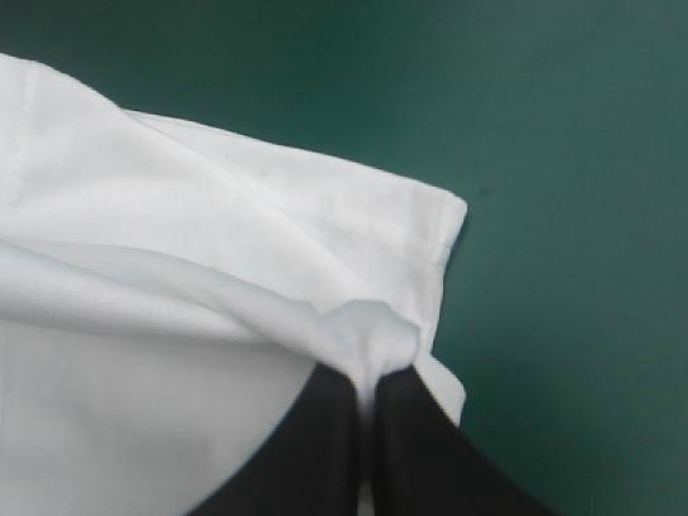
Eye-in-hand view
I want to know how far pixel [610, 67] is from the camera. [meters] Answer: approx. 0.220 meters
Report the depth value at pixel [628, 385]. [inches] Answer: approx. 7.9 inches
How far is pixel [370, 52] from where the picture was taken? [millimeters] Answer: approx. 242 millimeters
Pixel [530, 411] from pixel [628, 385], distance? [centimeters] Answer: approx. 3.1 centimeters
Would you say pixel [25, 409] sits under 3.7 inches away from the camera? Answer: no
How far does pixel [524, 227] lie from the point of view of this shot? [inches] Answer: approx. 8.5 inches
